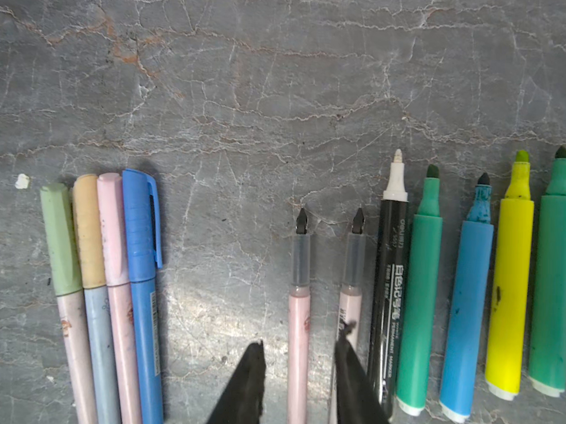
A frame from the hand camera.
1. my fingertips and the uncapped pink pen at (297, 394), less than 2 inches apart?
no
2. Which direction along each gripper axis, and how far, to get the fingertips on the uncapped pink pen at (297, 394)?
0.1 inches right, 3.0 inches down and 1.4 inches forward
